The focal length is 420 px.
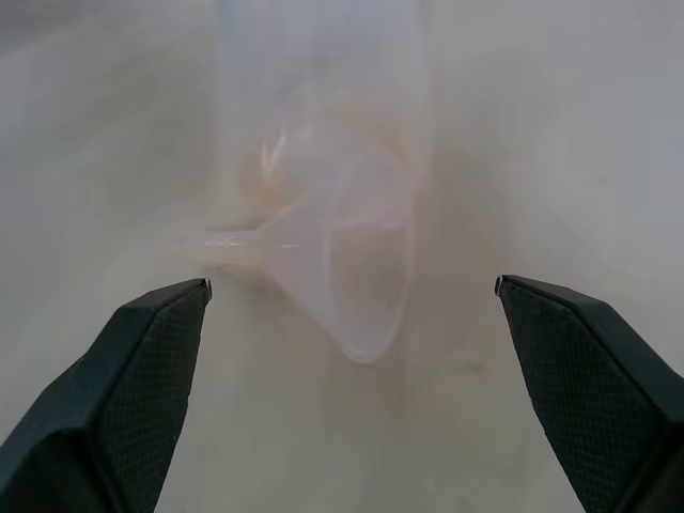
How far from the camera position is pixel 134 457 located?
0.208 ft

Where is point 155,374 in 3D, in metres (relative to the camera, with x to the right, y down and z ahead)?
(-0.030, 0.020, 0.070)

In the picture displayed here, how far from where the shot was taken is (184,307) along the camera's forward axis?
0.280ft

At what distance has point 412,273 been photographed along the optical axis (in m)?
0.15

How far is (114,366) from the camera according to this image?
62mm

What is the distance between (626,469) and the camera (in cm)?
6.1

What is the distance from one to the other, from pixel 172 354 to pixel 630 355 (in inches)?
3.01

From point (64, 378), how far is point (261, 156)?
0.15m

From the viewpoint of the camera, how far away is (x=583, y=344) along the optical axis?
7.0 cm

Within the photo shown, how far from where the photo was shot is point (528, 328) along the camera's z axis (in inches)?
3.46

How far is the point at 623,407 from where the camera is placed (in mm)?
61

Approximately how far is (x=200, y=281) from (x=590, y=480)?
0.09 meters

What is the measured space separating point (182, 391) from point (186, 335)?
11 mm

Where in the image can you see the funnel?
(342,251)

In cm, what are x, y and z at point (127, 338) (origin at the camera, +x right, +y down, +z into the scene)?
(-3.3, 1.3, 6.7)
